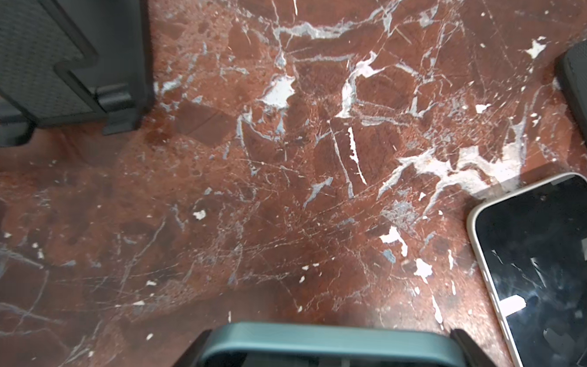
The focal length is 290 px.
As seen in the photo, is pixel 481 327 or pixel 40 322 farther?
pixel 40 322

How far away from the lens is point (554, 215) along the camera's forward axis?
14.1cm

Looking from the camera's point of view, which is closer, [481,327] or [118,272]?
[481,327]

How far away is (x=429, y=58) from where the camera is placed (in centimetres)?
16.5

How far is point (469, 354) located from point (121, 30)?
0.21 meters

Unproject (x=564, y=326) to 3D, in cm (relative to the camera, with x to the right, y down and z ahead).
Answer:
(14.5, 7.2, 13.8)

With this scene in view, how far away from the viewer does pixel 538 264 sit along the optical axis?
5.56 inches

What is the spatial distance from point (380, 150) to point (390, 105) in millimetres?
26

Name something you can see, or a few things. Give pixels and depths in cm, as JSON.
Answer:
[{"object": "marble table", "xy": [237, 191], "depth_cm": 17.2}, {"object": "black stand", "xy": [32, 22], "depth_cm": 12.6}]

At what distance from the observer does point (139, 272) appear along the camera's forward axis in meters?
0.17

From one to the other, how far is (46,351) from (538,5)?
0.33 metres

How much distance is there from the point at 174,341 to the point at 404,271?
0.13 m

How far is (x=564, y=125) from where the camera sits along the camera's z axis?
153 millimetres

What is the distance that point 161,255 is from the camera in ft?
0.57

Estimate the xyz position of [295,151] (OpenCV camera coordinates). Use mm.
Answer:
(2, -17, 170)

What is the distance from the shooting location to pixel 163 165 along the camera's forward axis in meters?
0.18

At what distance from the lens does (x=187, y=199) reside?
17.4 cm
